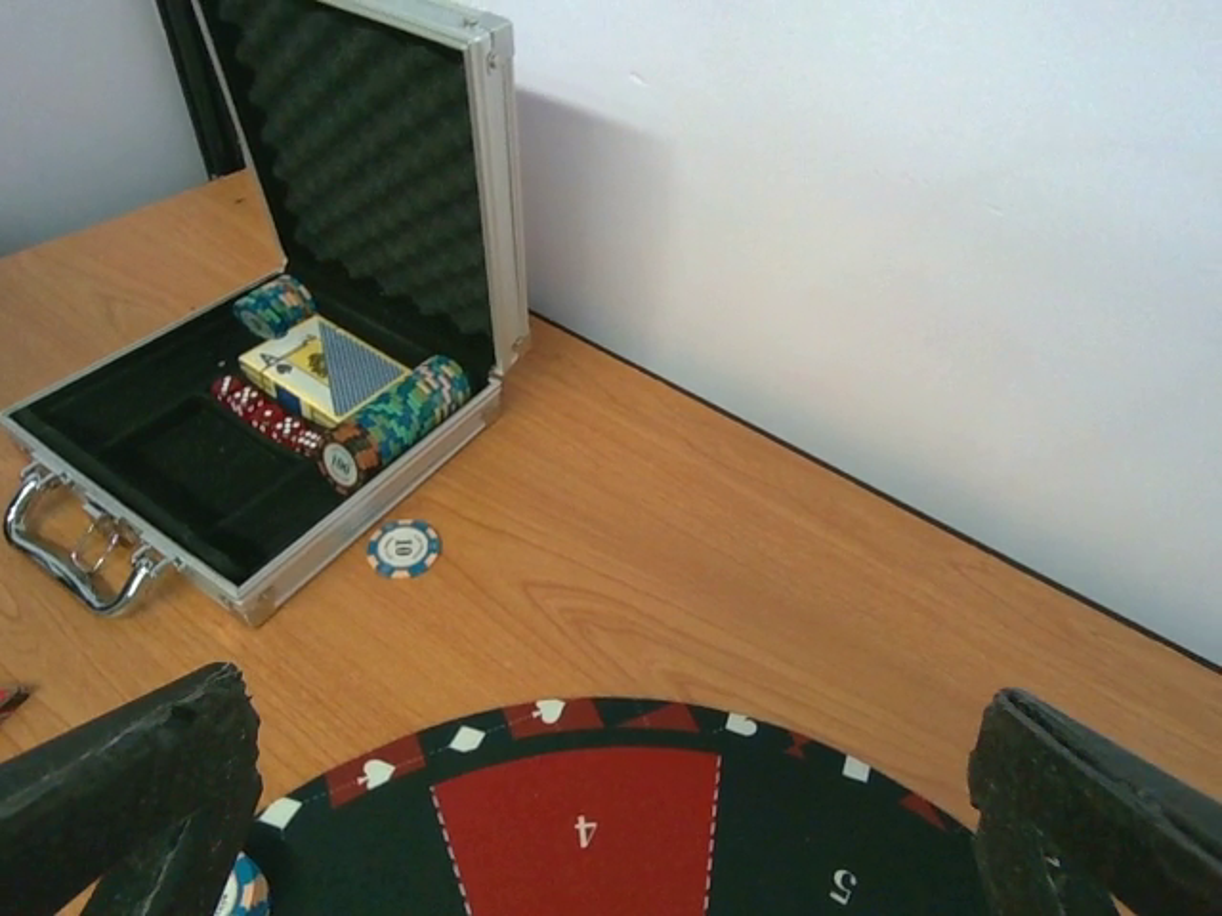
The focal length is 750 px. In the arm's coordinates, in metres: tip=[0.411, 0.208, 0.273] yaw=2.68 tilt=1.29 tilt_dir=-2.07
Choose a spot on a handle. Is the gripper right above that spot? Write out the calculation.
Handle: at (41, 481)
Going straight down, the gripper lands: below the picture
Offset right in the picture ≈ -0.287 m
Offset up in the picture ≈ 0.226 m
Picture right, in the arm's axes = (cos(yaw), sin(yaw)) = (cos(2.68), sin(2.68)) = (-0.895, 0.445)
Picture up, in the arm's axes = (-sin(yaw), cos(yaw)) = (-0.445, -0.895)
Move = offset right · picture right + offset up · picture up = -0.287 · (-0.895, 0.445) + 0.226 · (-0.445, -0.895) = (0.156, -0.330) m
Target = tip + move = (0.411, 0.208) + (0.156, -0.330) = (0.567, -0.122) m
Length of the move = √(0.156² + (-0.330)²) = 0.365 m
Lined up (within 0.02 m)? 0.365 ≥ 0.02, so no
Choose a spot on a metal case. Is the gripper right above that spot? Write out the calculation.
Metal case: at (482, 37)
Going straight down, the gripper lands: below the picture
Offset right in the picture ≈ -0.061 m
Offset up in the picture ≈ 0.320 m
Picture right, in the arm's axes = (cos(yaw), sin(yaw)) = (cos(2.68), sin(2.68)) = (-0.895, 0.445)
Picture up, in the arm's axes = (-sin(yaw), cos(yaw)) = (-0.445, -0.895)
Move = offset right · picture right + offset up · picture up = -0.061 · (-0.895, 0.445) + 0.320 · (-0.445, -0.895) = (-0.088, -0.314) m
Target = tip + move = (0.411, 0.208) + (-0.088, -0.314) = (0.323, -0.106) m
Length of the move = √((-0.088)² + (-0.314)²) = 0.326 m
Lined up (within 0.02 m)? 0.326 ≥ 0.02, so no
